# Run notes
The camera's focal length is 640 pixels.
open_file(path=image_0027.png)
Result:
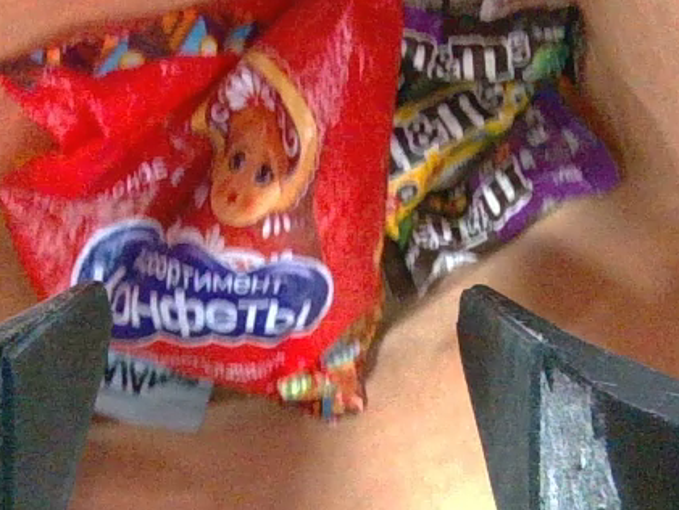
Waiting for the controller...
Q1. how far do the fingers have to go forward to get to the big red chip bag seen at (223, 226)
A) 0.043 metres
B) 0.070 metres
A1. B)

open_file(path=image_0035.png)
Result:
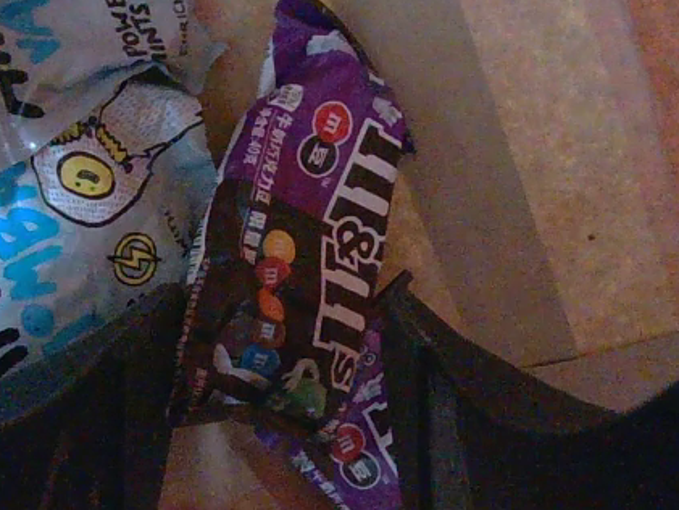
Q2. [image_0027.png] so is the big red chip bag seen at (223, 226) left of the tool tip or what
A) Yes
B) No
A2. A)

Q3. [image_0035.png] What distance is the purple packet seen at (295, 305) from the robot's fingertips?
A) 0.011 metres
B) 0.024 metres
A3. A)

